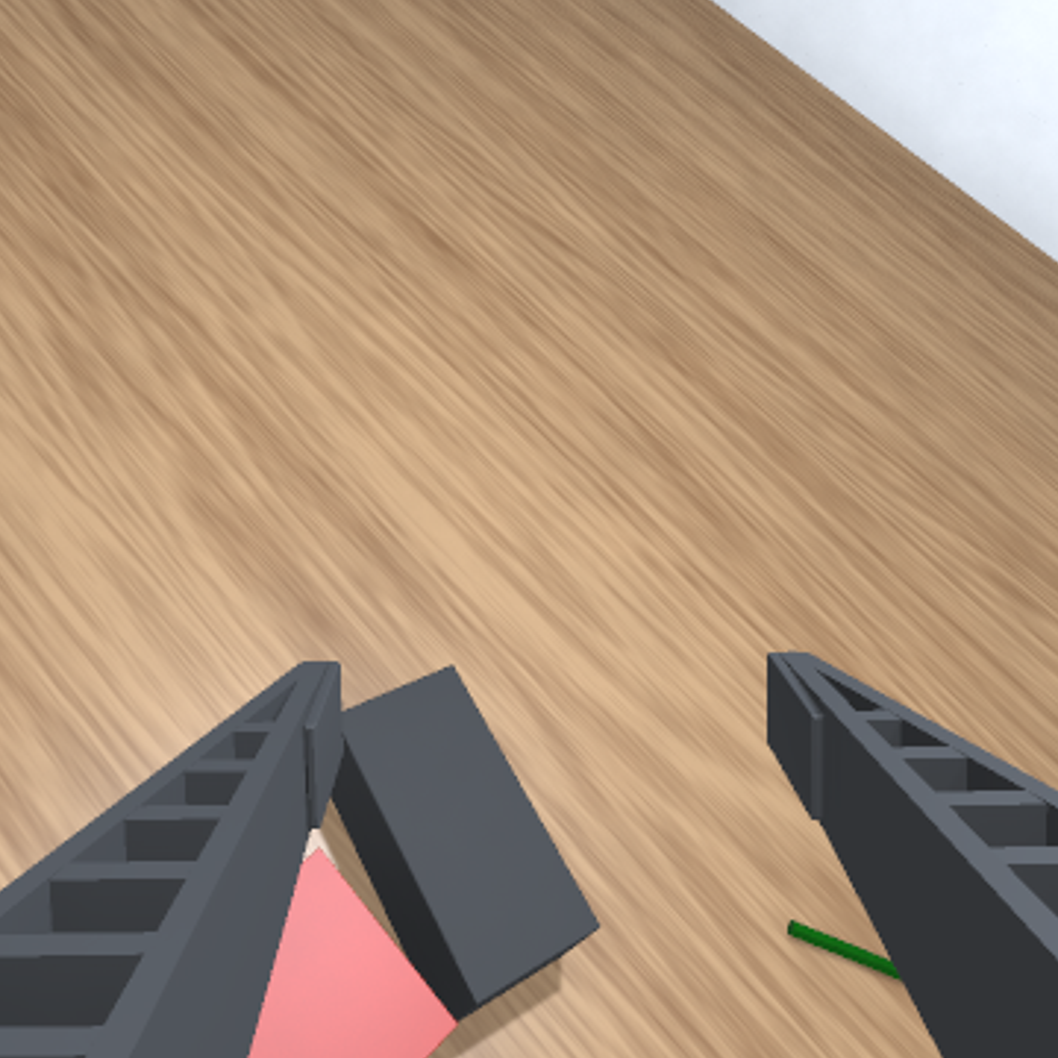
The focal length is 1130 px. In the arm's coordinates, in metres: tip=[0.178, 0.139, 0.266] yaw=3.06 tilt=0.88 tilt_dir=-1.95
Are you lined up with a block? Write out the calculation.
Block: at (454, 844)
Going straight down, the gripper lands at: (297, 1014)
Gap right in the image ≈ 0.054 m
Gap up in the image ≈ 0.062 m
Image right, in the arm's axes = (cos(yaw), sin(yaw)) = (cos(3.06), sin(3.06)) = (-0.997, 0.082)
Image up, in the arm's axes = (-sin(yaw), cos(yaw)) = (-0.082, -0.997)
Move = gap right × image right + gap up × image up = 0.054 × (-0.997, 0.082) + 0.062 × (-0.082, -0.997) = (-0.059, -0.057) m
New position = tip + move = (0.178, 0.139) + (-0.059, -0.057) = (0.119, 0.082) m
Distance to move = √((-0.059)² + (-0.057)²) = 0.082 m
Lined up (within 0.02 m)? 0.082 ≥ 0.02, so no
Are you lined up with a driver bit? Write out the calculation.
Driver bit: at (841, 947)
Going straight down, the gripper lands at: (297, 1014)
Gap right in the image ≈ 0.219 m
Gap up in the image ≈ 0.050 m
Image right, in the arm's axes = (cos(yaw), sin(yaw)) = (cos(3.06), sin(3.06)) = (-0.997, 0.082)
Image up, in the arm's axes = (-sin(yaw), cos(yaw)) = (-0.082, -0.997)
Move = gap right × image right + gap up × image up = 0.219 × (-0.997, 0.082) + 0.050 × (-0.082, -0.997) = (-0.222, -0.032) m
New position = tip + move = (0.178, 0.139) + (-0.222, -0.032) = (-0.044, 0.107) m
Distance to move = √((-0.222)² + (-0.032)²) = 0.224 m
Lined up (within 0.02 m)? 0.224 ≥ 0.02, so no
